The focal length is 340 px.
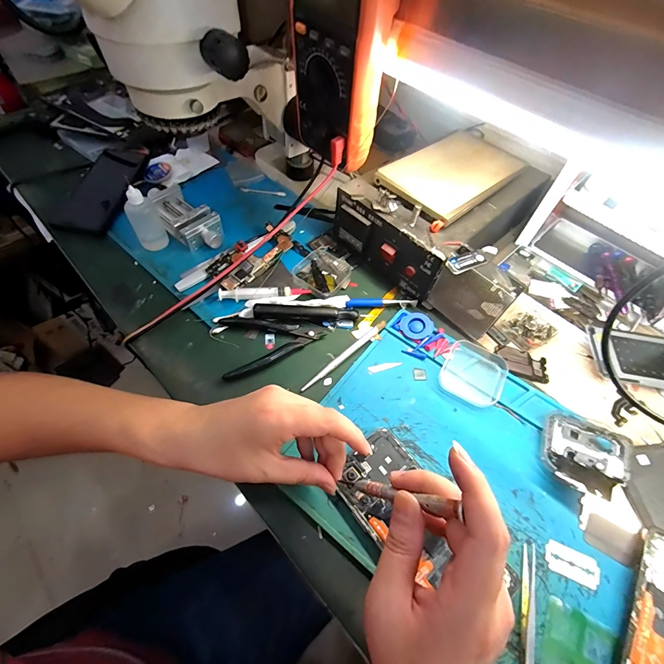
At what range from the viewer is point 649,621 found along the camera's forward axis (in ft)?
0.84

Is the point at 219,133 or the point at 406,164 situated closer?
the point at 406,164

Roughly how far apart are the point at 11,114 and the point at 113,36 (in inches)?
19.80

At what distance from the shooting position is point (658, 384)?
1.237 ft

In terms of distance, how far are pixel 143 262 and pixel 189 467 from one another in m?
0.31

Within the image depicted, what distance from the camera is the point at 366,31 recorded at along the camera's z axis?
0.25 m

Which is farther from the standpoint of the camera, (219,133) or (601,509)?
(219,133)

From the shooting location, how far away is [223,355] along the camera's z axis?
15.00 inches

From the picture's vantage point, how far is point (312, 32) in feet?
0.91

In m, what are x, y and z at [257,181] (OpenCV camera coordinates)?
(-0.124, -0.250, 0.558)

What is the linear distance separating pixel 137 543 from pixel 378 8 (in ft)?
3.98

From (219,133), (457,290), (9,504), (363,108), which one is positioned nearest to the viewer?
(363,108)

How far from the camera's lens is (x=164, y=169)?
533mm

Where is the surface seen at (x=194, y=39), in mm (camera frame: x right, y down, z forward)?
(-123, -263, 301)

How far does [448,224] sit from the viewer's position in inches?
15.08

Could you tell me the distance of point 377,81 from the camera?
0.29 m

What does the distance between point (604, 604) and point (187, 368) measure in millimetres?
430

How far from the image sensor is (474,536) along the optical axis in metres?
0.17

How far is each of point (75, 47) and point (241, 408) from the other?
0.93 m

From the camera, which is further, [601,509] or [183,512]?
[183,512]

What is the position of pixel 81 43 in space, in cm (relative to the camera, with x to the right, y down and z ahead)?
(-52.3, -60.4, 70.1)

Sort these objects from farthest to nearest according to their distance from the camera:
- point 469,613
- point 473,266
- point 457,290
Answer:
1. point 457,290
2. point 473,266
3. point 469,613

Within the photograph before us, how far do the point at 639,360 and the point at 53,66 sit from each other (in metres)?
1.16
